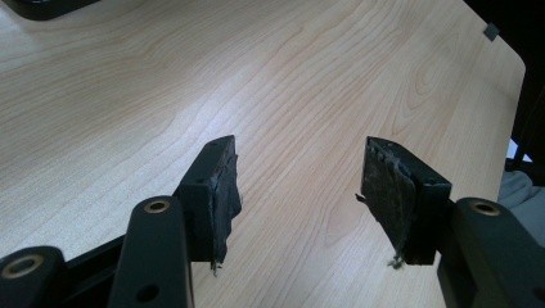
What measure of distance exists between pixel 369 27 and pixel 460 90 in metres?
0.136

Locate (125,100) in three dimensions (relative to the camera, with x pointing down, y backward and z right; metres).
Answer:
(-0.033, -0.170, -0.090)

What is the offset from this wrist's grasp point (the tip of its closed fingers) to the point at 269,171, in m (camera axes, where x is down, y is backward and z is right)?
(0.010, -0.078, -0.012)

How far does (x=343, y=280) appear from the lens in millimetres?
180

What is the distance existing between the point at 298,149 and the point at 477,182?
199 millimetres

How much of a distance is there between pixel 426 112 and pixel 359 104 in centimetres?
8.8

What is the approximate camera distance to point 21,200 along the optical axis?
132 millimetres

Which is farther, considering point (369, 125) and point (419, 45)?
point (419, 45)

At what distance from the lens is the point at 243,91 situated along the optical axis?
0.680ft

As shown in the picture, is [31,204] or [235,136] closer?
[31,204]

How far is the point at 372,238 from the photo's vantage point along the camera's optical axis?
201 mm

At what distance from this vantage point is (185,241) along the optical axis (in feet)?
0.198

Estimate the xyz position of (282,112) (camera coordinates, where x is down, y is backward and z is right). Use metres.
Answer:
(-0.032, -0.214, 0.007)

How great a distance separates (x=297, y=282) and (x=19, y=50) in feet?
0.689

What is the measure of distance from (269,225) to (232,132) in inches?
2.61

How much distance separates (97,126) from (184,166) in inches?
2.10

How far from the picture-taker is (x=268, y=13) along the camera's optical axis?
0.252 meters

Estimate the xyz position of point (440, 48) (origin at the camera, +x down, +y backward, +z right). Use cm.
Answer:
(-13.5, -35.2, 21.3)

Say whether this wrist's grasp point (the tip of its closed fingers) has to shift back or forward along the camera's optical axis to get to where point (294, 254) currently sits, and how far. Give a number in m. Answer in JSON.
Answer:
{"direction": "forward", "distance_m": 0.063}

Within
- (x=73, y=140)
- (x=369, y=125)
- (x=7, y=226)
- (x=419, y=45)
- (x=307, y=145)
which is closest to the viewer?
(x=7, y=226)

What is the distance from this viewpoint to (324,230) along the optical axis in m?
0.189

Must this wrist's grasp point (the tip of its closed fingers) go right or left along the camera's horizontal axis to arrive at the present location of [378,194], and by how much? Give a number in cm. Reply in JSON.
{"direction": "right", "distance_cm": 2.6}

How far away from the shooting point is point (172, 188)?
0.530ft

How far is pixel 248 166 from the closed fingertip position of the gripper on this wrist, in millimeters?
78

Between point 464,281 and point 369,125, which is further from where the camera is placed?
point 369,125

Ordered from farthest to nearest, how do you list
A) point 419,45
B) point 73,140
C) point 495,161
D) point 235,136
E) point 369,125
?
point 419,45, point 495,161, point 369,125, point 235,136, point 73,140

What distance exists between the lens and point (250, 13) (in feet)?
0.795
